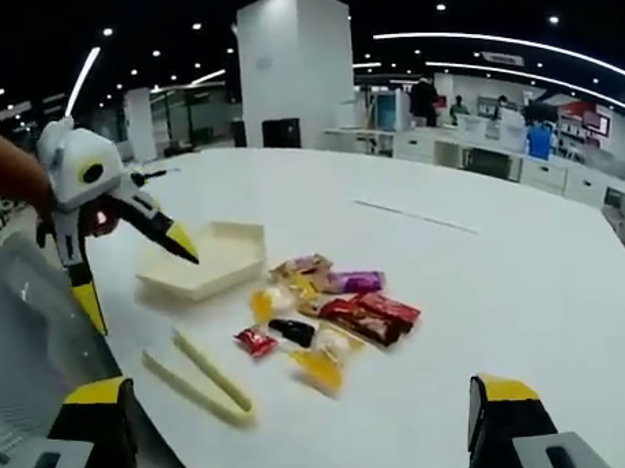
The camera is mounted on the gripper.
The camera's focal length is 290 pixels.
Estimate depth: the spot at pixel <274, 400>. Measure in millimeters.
216 millimeters.

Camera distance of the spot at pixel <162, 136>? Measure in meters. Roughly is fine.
5.46 meters.

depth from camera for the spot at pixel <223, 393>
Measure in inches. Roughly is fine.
9 inches.

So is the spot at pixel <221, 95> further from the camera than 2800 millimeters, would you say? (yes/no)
Yes.

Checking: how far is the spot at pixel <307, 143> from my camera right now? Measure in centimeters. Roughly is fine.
309 centimeters.

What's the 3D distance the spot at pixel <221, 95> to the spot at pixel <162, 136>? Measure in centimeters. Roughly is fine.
157 centimeters.

